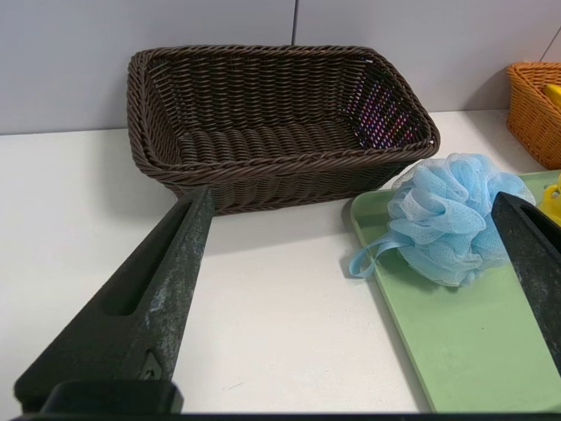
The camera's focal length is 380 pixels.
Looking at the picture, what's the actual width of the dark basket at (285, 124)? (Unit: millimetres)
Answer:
191 mm.
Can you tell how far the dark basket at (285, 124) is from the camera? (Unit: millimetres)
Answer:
502 mm.
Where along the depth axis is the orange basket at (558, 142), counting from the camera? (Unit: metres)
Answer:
0.505 m.
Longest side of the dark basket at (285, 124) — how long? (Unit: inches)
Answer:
11.6 in.
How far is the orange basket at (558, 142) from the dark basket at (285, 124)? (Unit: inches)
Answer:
14.5 in.
